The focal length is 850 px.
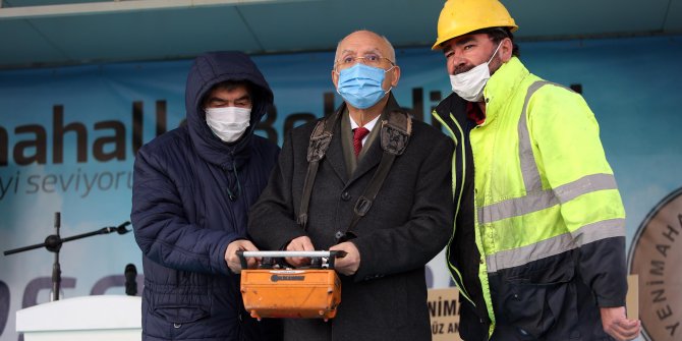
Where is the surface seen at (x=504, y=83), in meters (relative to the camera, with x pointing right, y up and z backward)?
(0.58, 0.31, -3.01)

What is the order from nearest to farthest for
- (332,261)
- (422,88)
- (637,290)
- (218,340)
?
(332,261) → (218,340) → (637,290) → (422,88)

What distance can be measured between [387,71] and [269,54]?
2984 millimetres

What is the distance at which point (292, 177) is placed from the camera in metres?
3.11

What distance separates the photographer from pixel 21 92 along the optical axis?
622 cm

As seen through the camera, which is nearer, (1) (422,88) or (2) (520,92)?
(2) (520,92)

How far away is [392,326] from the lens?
285 centimetres

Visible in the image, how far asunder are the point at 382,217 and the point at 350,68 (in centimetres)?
59

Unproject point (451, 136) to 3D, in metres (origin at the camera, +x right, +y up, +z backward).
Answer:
(0.42, 0.13, -3.21)

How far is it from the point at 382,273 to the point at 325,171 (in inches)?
18.1

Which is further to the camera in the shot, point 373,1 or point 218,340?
point 373,1

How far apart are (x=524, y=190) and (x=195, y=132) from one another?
1.28 m

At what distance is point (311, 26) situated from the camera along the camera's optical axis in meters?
5.60

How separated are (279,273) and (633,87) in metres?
3.85

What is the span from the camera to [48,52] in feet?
19.7

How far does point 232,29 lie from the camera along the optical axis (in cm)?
563

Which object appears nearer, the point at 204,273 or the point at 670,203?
the point at 204,273

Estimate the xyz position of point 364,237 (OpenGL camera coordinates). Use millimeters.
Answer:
(78, -220, -2793)

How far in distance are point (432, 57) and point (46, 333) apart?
125 inches

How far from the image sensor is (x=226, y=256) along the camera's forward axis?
2.92m

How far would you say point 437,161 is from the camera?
301 centimetres

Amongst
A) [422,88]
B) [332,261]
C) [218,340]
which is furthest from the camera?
[422,88]

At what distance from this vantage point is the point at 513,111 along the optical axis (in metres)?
2.97
